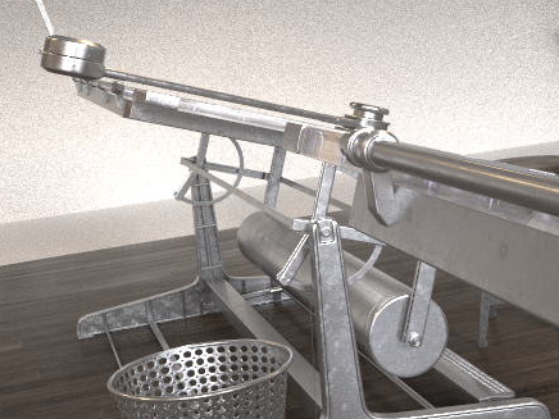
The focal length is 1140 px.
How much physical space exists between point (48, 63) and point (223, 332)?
6.15 ft

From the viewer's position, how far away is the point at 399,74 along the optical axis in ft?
25.4

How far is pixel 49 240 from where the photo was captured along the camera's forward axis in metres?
6.40

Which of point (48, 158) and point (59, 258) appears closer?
point (59, 258)

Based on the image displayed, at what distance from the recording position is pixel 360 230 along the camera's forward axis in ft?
2.59

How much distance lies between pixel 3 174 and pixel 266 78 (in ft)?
5.75

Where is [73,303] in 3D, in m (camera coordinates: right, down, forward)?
(-0.82, 0.37, 4.71)

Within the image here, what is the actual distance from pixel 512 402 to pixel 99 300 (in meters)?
2.42

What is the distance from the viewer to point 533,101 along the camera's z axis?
315 inches

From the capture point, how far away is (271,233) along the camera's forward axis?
374 centimetres

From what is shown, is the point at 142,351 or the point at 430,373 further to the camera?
the point at 142,351

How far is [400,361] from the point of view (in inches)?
104

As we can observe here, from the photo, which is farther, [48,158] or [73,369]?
[48,158]

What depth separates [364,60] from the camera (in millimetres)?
7670

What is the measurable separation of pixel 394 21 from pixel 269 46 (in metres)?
0.89

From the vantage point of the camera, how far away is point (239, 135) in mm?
2466

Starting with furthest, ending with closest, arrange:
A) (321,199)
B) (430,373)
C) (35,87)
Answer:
(35,87), (430,373), (321,199)

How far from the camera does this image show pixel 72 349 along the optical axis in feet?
13.1

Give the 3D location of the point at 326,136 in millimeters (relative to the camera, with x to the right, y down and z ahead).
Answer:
(37, -58, 906)

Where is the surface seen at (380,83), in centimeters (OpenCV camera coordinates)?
(69, -86, 771)

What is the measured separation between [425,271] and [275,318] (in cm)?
151

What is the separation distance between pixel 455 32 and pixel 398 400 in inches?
204

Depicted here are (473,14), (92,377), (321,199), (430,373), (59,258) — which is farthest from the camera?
(473,14)
